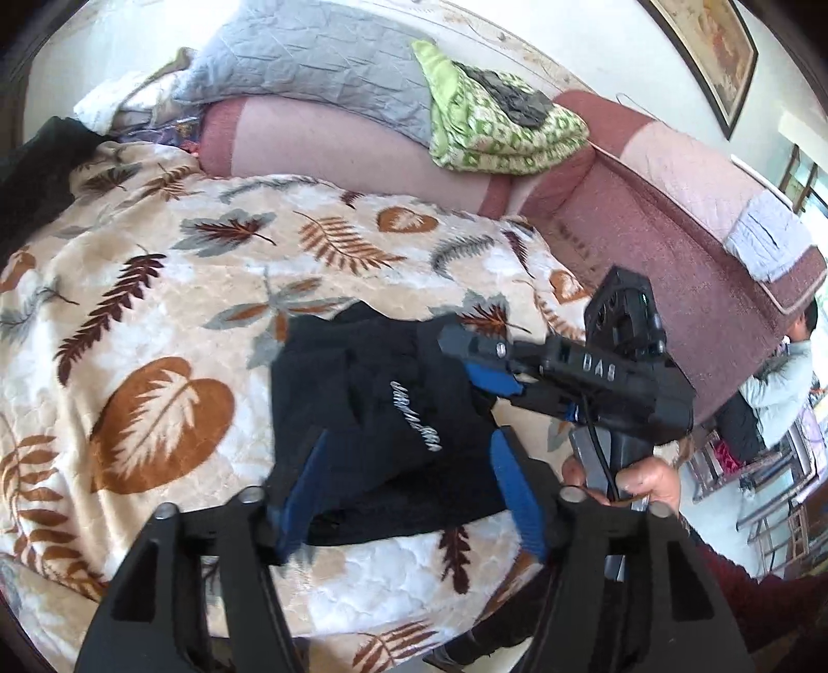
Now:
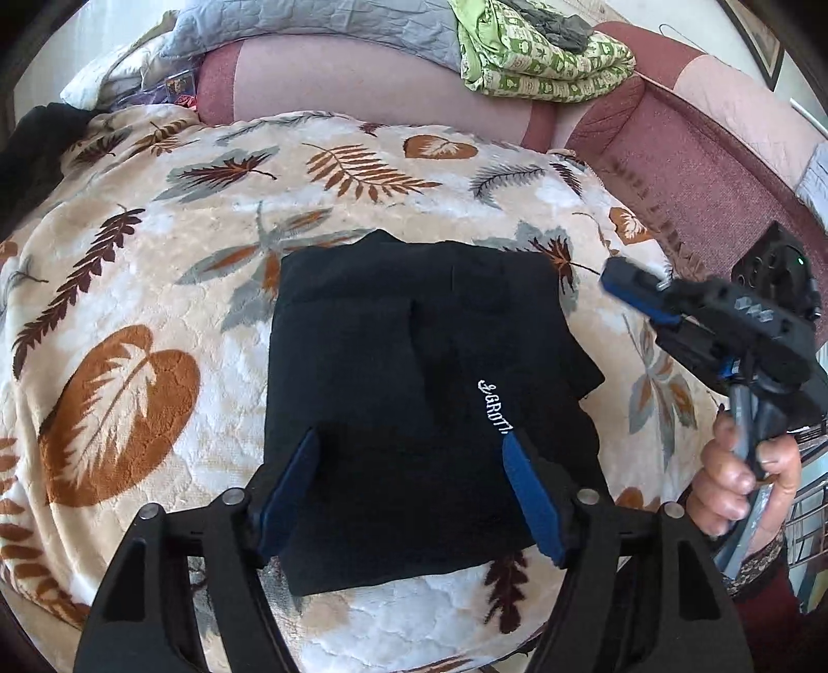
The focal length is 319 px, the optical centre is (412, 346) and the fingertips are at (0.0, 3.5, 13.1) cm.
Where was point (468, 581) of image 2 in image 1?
[426, 544]
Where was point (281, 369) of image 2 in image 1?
[293, 399]
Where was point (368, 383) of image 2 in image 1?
[360, 406]
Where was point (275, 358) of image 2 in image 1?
[288, 392]
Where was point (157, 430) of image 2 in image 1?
[202, 436]
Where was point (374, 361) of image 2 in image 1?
[364, 394]
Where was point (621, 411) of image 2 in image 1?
[541, 435]
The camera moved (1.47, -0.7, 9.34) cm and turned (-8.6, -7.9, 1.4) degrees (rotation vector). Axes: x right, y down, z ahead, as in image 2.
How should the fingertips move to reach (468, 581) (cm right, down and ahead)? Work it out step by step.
Match in image 1: (426, 544)
Lens distortion: too large to triangulate
Estimated depth ~ 13.5 cm
Right of the camera ~ 3.0 cm
Down from the camera ~ 12.6 cm
From the fingertips = (right, down, depth) - fingertips = (3.0, 12.6, 13.5) - (0.0, 3.5, 13.1) = (3.0, 9.1, 0.4) cm
Between the fingers? no
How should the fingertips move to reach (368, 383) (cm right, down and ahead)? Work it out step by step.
Match in image 1: (360, 406)
Lens distortion: small
With the camera's turn undone = (360, 406) rotated by (8.6, 7.9, -1.4) degrees = (406, 358)
Shift in x = 406 - 368 = 38 px
Pixels from centre = 406 - 412 = -6 px
Depth = (focal length * move right - pixels from centre * move ahead) / shift = (319 * 1.47 - (-6) * 9.34) / 38 = (468.93 - (-56.04)) / 38 = 524.97 / 38 = 13.8 cm
Right of the camera = (x - centre x) * depth / focal length = (368 - 412) * 13.8 / 319 = -1.9 cm
Down from the camera = (y - centre y) * depth / focal length = (383 - 346) * 13.8 / 319 = 1.6 cm
From the fingertips = (right, down, depth) - fingertips = (-1.9, 1.6, 13.8) - (0.0, 3.5, 13.1) = (-1.9, -1.9, 0.7) cm
Between the fingers? maybe
